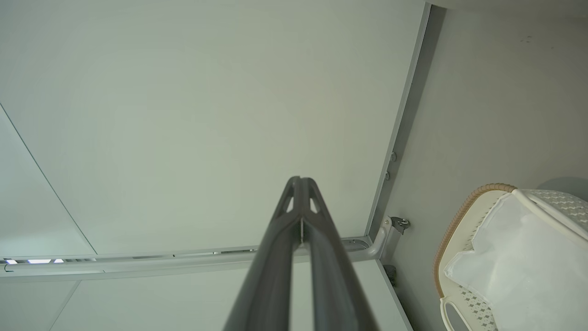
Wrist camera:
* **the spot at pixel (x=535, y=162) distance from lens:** 40.4 centimetres
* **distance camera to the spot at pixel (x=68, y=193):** 71.4 centimetres
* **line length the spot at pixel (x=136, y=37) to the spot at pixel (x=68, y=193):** 56.7 centimetres
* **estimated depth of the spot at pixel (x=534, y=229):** 36.9 centimetres
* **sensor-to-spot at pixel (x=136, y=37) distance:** 53.1 centimetres
